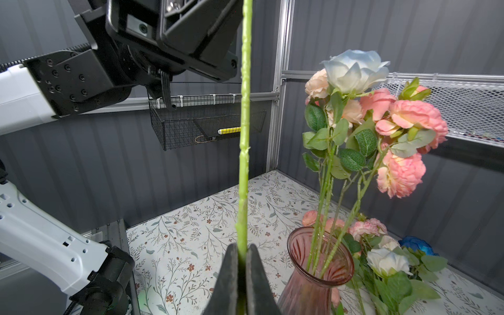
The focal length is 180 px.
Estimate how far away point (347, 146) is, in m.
0.27
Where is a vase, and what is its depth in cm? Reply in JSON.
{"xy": [305, 298], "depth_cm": 28.1}
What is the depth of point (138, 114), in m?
0.56
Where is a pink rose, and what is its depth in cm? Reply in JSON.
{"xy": [401, 173], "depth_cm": 23.1}
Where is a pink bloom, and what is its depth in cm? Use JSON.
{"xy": [378, 101], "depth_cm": 25.5}
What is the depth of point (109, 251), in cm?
34.4
